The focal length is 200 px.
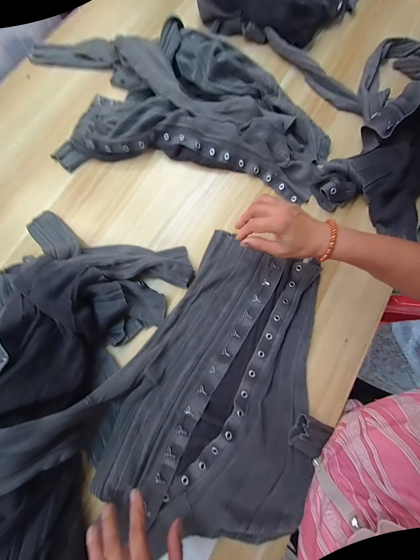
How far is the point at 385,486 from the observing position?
0.621 feet

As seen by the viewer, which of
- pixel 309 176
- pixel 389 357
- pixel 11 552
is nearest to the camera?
pixel 11 552

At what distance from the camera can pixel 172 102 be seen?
0.424 m

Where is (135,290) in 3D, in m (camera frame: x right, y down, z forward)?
(-0.136, 0.019, 0.360)

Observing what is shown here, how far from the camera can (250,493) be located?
311 mm

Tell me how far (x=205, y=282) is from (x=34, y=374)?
28.8 cm

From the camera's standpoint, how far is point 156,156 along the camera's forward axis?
0.433 metres

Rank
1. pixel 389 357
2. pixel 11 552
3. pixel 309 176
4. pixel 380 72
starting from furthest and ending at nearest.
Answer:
1. pixel 389 357
2. pixel 380 72
3. pixel 309 176
4. pixel 11 552

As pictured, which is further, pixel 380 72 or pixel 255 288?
pixel 380 72

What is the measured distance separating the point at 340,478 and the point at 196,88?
2.431 ft

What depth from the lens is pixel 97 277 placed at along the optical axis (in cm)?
32.9

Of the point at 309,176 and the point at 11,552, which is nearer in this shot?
the point at 11,552

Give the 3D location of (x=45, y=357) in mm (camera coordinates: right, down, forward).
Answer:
(-245, 116, 295)

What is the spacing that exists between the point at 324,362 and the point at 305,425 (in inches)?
4.32

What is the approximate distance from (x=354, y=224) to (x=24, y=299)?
1.976 feet

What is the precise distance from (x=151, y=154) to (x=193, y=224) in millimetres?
186

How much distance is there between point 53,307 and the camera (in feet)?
0.975

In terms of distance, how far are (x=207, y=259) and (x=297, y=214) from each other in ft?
0.571

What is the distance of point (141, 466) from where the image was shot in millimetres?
309

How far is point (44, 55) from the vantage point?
48.3 cm

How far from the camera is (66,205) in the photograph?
413 millimetres

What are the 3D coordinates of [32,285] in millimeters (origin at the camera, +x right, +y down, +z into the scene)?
(-257, 8, 287)
